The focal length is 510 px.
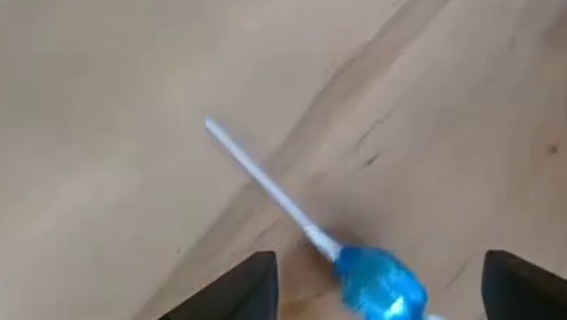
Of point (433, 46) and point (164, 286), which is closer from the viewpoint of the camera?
point (164, 286)

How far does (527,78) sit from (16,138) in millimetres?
157

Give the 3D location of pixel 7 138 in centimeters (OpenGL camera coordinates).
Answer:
(-7.5, 0.6, -14.7)

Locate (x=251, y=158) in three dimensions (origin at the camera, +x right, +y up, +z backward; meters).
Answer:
(-0.009, 0.000, -0.151)

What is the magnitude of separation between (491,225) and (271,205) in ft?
0.23

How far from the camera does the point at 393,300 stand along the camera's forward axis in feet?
0.41

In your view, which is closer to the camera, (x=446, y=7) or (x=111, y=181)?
(x=111, y=181)

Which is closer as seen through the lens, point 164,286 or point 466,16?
point 164,286

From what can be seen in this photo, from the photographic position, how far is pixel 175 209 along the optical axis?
14.6 cm

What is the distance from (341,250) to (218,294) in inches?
2.64

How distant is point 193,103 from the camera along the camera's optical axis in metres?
0.15

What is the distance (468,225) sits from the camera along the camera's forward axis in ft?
0.50

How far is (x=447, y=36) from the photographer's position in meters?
0.17

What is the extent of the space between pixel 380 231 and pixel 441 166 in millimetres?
29

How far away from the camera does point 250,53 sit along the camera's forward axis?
0.16m

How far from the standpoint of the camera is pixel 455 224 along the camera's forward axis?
0.497 feet

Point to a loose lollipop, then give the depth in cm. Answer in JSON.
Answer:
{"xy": [377, 286], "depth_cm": 12.8}

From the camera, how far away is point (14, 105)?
0.15 meters
